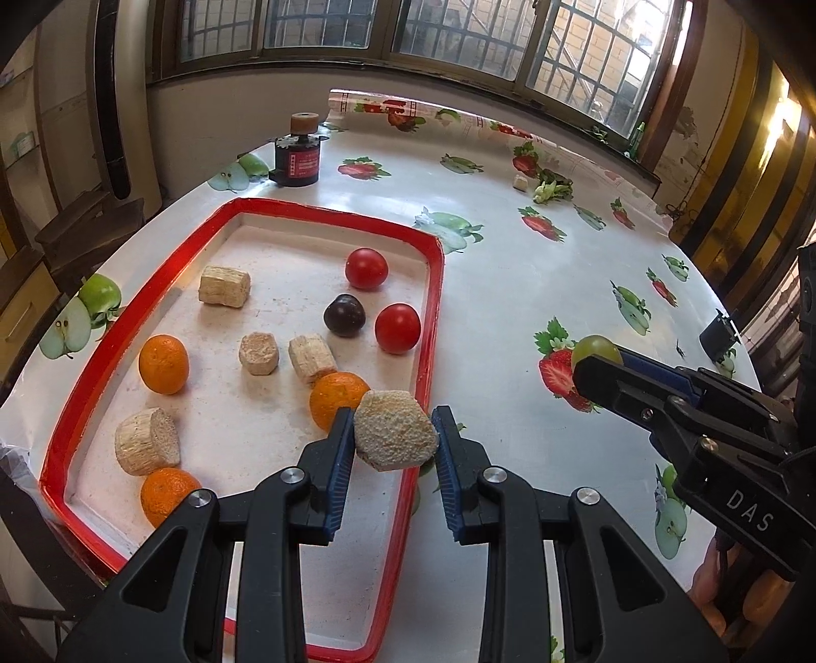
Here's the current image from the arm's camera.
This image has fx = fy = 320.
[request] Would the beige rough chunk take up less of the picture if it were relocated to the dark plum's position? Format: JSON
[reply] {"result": "yes"}
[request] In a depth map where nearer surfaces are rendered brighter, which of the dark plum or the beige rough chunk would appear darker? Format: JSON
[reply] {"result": "the dark plum"}
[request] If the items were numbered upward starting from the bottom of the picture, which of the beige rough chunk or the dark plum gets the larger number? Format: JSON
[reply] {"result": "the dark plum"}
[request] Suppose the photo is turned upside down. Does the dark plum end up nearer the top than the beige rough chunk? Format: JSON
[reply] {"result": "no"}
